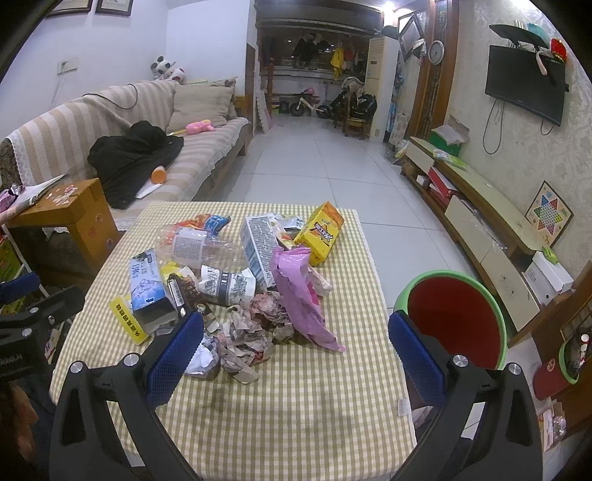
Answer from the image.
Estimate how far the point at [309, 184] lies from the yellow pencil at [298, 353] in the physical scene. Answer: not in frame
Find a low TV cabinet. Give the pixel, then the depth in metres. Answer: [481, 207], 0.977 meters
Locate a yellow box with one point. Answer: [324, 233]
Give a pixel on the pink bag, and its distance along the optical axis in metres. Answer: [300, 292], 0.229 meters
